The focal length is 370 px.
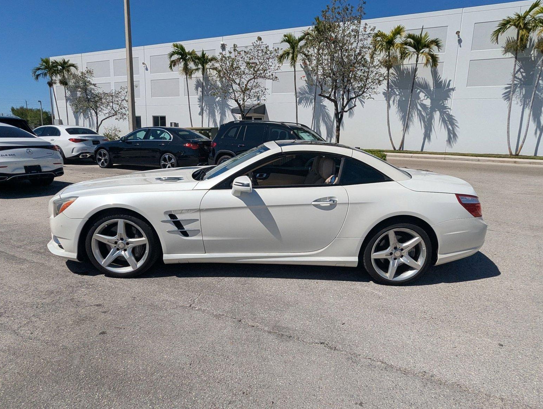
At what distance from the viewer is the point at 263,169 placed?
3903 mm

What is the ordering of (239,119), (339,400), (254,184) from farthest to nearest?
(239,119) > (254,184) > (339,400)

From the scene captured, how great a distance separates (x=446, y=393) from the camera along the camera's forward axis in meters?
2.36

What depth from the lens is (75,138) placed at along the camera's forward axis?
45.2 feet

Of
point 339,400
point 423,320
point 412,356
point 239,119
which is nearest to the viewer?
point 339,400

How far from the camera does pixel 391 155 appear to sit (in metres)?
19.9

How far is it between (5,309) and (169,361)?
1767 mm

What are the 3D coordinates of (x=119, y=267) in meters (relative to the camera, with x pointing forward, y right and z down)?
(3.96, -1.65, 0.69)

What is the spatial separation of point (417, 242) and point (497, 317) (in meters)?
0.96

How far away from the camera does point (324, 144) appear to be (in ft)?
13.5

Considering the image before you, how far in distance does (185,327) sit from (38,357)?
105cm

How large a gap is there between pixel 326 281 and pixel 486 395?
186 cm

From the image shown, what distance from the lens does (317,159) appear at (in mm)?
3976

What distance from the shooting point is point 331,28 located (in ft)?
57.3

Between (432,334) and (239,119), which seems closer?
(432,334)

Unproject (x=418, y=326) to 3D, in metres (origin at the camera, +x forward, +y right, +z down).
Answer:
(3.13, 1.25, 1.04)

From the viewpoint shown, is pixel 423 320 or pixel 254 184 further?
pixel 254 184

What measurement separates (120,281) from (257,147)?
2.16 metres

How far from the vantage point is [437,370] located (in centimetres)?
257

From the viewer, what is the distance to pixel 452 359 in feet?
8.84

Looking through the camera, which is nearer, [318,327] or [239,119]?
[318,327]

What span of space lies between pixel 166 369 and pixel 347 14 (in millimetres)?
18640

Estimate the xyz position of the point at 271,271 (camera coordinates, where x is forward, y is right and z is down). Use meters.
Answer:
(4.19, 0.00, 0.77)
